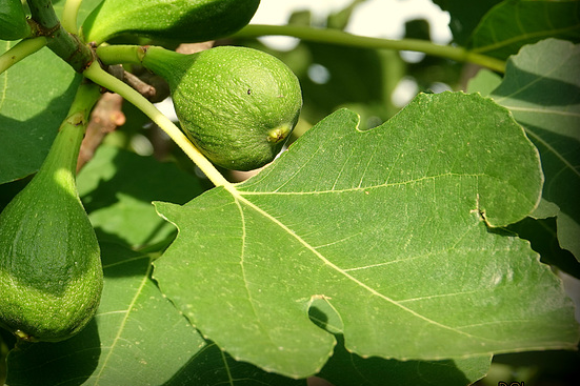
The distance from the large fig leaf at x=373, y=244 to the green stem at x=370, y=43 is 0.132 metres.
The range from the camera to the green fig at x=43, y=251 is 0.310 metres.
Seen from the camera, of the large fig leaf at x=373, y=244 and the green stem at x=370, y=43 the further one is the green stem.
